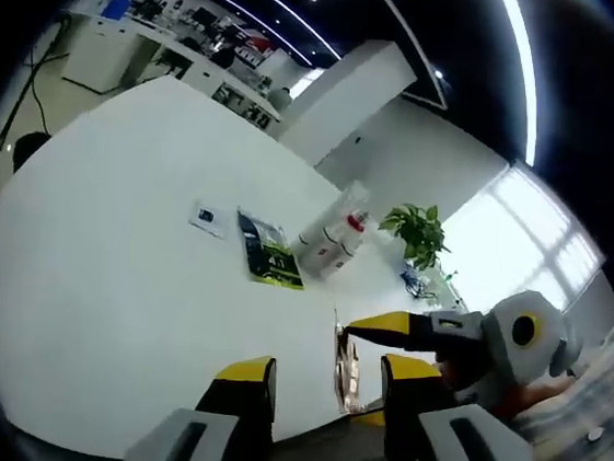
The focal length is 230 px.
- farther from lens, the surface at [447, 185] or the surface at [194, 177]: surface at [447, 185]
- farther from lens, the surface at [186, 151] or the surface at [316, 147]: surface at [316, 147]
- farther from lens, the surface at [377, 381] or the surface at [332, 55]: surface at [332, 55]
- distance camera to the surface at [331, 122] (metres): 2.7
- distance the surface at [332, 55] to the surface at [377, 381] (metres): 5.7
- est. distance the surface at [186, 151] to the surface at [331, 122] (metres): 2.6
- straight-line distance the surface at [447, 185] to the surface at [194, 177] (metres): 2.8
